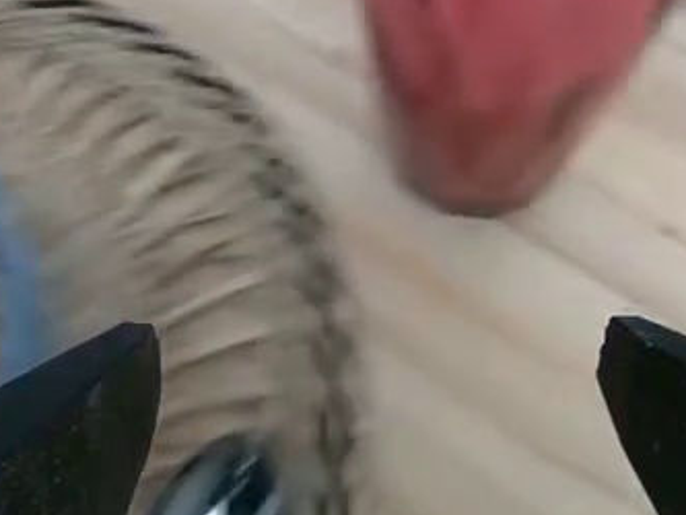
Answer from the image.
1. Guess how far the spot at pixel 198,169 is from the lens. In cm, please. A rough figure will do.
The depth is 23 centimetres.
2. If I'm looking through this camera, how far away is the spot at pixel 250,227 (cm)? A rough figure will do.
Somewhere near 22 centimetres.
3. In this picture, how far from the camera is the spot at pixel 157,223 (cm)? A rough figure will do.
It's about 22 centimetres away.
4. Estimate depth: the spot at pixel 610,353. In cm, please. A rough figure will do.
I'd say 11 centimetres.
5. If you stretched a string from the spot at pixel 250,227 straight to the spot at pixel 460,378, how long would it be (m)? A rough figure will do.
The distance is about 0.08 metres.
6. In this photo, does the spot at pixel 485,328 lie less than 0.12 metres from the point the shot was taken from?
no
